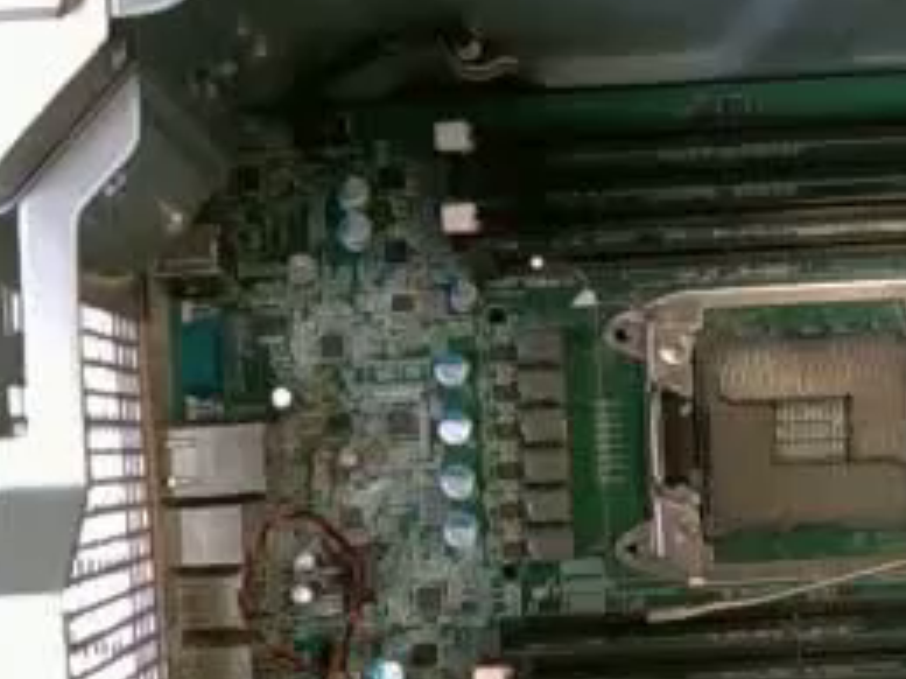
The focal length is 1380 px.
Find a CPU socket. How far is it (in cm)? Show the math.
Pixel: (816, 407)
Endpoints: (801, 284), (815, 567)
Apparent span = √((815 − 801)² + (567 − 284)²) = 283 px
Physical span ≈ 7.3 cm
Distance = focal length × physical span / apparent span = 1380 × 7.3 / 283 = 35.6 cm
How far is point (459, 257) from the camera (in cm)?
35.3
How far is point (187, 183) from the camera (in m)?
0.28
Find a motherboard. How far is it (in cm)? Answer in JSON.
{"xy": [708, 484], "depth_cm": 35.3}
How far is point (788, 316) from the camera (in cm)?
35.3
